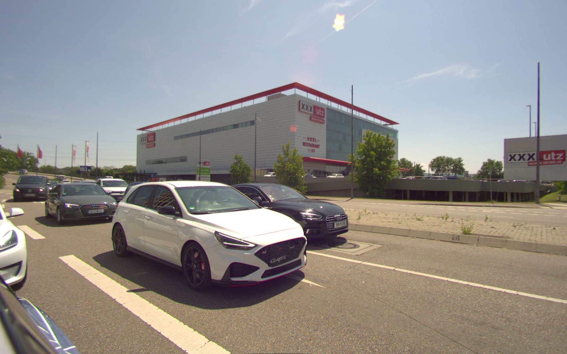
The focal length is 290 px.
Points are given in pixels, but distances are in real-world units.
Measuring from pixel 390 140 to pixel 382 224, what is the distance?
27.1 m

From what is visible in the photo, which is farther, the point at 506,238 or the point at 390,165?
the point at 390,165

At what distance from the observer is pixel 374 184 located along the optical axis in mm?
33433

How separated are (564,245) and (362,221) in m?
4.63

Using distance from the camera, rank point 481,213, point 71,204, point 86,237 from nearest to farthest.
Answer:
point 86,237, point 71,204, point 481,213

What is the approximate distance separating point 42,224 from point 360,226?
10.6 m

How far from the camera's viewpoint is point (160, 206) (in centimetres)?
464

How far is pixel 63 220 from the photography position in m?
9.65

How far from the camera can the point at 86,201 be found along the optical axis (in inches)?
394

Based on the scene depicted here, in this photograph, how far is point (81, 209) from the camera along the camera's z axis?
985 centimetres

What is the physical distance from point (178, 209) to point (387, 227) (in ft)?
19.0

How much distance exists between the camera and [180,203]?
14.7 ft

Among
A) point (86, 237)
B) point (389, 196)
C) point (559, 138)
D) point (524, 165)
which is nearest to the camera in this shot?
point (86, 237)

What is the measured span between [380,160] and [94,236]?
31.3 m

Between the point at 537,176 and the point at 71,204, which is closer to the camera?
the point at 71,204

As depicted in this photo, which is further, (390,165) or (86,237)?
(390,165)

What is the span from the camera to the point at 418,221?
9.51 meters

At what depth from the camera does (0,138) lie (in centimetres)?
5749

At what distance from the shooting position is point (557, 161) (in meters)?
27.4

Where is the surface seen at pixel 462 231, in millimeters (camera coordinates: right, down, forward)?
(4551, 1341, 7333)

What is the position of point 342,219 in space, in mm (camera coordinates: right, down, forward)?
(1505, 1007, 6981)

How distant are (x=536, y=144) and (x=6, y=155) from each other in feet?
337

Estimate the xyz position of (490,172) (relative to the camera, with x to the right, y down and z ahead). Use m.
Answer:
(17.76, -0.28, 24.74)
